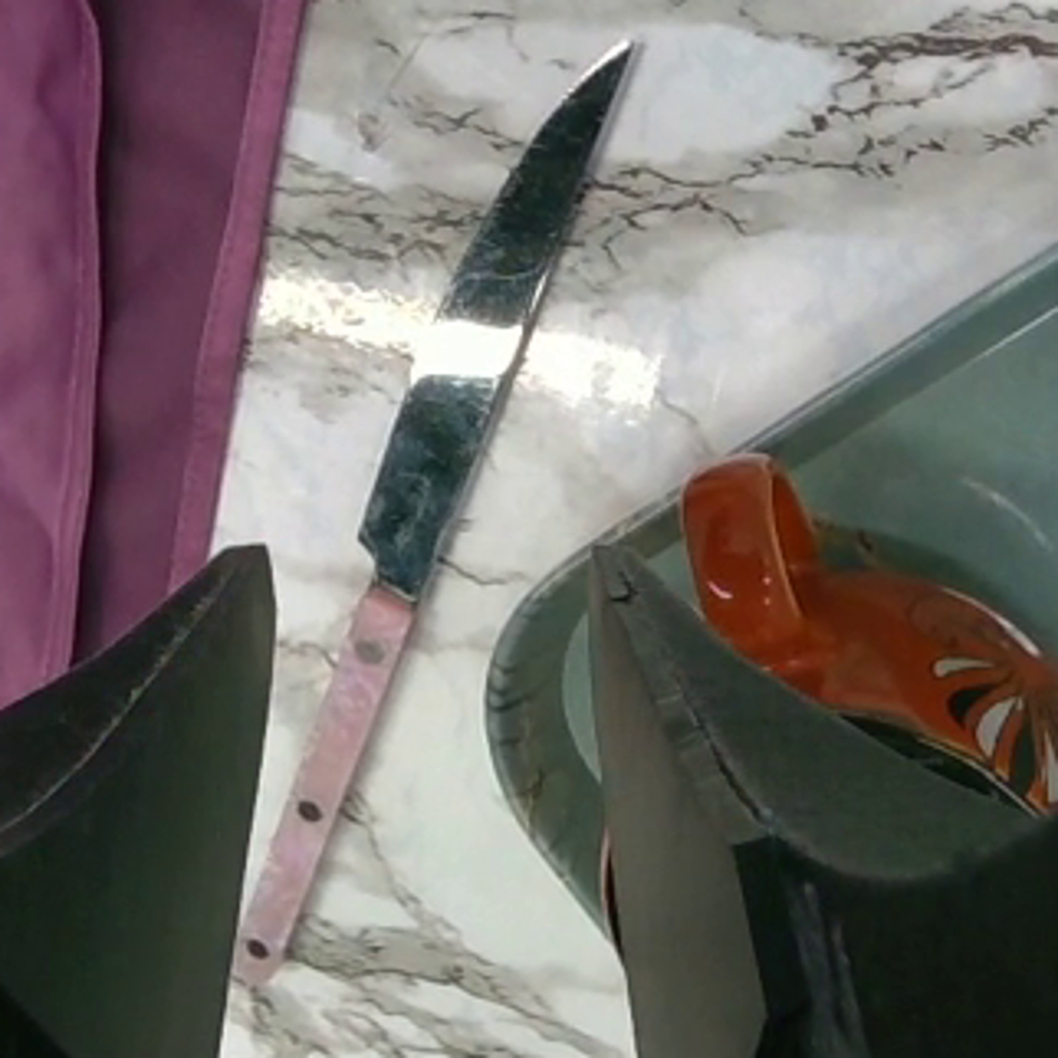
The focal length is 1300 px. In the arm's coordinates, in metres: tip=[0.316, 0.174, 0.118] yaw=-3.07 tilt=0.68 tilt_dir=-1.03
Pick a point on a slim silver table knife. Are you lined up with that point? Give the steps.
Slim silver table knife: pixel (464, 320)
Going straight down, the gripper lands at: (634, 373)
Gap right in the picture ≈ -0.033 m
Gap up in the picture ≈ 0.008 m
Picture right, in the arm's axes = (cos(yaw), sin(yaw)) = (cos(-3.07), sin(-3.07)) = (-0.997, -0.072)
Picture up, in the arm's axes = (-sin(yaw), cos(yaw)) = (0.072, -0.997)
Move = gap right × picture right + gap up × picture up = -0.033 × (-0.997, -0.072) + 0.008 × (0.072, -0.997) = (0.033, -0.006) m
New position = tip + move = (0.316, 0.174) + (0.033, -0.006) = (0.349, 0.168) m
Distance to move = √(0.033² + (-0.006)²) = 0.034 m
Lined up (within 0.02 m)? 0.034 ≥ 0.02, so no
